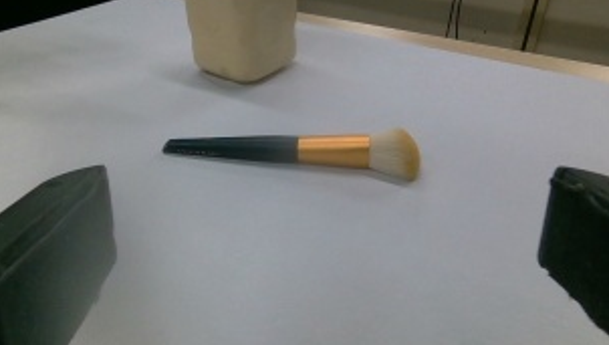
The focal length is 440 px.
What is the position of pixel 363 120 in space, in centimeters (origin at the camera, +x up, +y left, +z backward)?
(4.1, -4.6, -34.1)

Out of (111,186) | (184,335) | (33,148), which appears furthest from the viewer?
(33,148)

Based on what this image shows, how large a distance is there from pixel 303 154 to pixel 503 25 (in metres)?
1.377

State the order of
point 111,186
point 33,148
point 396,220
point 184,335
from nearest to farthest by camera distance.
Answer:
point 184,335 → point 396,220 → point 111,186 → point 33,148

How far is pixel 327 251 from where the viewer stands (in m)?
0.231

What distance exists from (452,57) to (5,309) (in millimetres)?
450

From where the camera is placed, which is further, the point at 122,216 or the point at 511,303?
the point at 122,216

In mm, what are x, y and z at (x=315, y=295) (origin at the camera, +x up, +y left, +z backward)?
(-57, -5, -208)

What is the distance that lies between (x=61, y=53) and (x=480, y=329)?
48.1 centimetres

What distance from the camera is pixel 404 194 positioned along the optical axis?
268mm

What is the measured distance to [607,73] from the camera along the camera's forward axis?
0.447 metres

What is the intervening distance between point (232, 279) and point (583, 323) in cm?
15.6

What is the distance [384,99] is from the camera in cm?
36.8

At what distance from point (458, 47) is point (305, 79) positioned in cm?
22.9

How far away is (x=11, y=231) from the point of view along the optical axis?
62 mm

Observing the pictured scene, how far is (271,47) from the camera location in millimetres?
385

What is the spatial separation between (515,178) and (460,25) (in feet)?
4.433

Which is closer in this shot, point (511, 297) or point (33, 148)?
point (511, 297)

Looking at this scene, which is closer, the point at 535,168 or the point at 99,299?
the point at 99,299

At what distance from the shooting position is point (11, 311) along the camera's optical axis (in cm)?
5.7

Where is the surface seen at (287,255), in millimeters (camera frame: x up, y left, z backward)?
(-42, 9, -228)

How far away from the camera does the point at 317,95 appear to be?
1.233ft

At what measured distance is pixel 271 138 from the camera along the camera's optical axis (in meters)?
0.293
